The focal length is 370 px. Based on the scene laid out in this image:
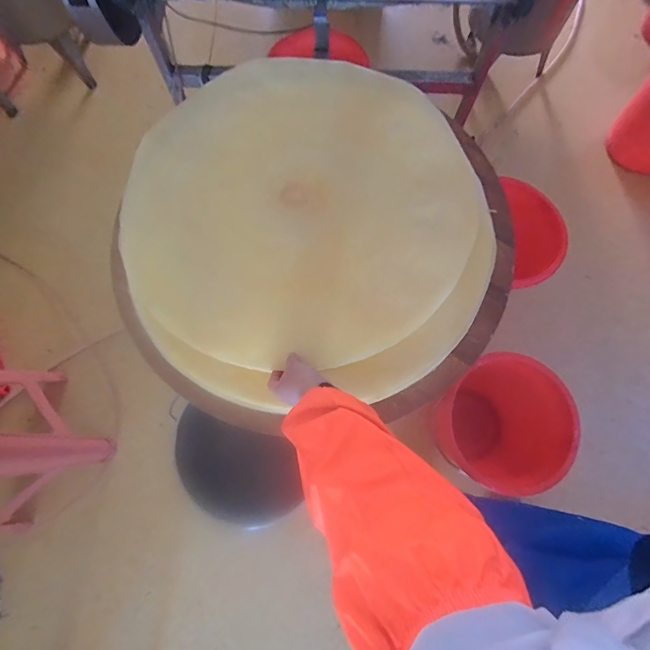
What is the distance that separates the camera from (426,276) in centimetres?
66.1

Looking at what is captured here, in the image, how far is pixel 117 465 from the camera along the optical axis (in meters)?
1.12

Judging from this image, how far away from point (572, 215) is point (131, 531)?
1.73 meters

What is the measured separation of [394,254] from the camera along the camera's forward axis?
0.68 metres

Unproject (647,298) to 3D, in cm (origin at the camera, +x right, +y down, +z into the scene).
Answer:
(108.0, -8.7, 124.2)

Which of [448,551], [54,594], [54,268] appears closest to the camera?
[448,551]

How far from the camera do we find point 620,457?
1104 millimetres

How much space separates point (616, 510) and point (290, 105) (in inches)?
53.36

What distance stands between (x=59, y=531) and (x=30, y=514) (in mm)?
90

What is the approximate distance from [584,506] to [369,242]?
1.02m

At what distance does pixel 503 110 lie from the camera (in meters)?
1.51

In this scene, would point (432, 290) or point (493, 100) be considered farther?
point (493, 100)

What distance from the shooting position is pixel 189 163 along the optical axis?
729 mm

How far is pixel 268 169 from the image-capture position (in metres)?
0.72

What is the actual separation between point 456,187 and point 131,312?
0.63 m

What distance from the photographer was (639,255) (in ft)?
4.19

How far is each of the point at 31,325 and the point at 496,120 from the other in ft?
6.12

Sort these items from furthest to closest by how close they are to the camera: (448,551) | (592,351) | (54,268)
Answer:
(54,268) → (592,351) → (448,551)

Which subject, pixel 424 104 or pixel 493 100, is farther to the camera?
pixel 493 100

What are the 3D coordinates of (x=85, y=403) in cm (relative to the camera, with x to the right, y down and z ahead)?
(-74.9, 24.6, 116.1)

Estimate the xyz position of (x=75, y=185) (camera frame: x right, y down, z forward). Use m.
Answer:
(-1.006, -0.563, 1.494)

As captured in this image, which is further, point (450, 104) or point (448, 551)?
point (450, 104)

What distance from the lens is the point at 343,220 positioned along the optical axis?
0.69 m
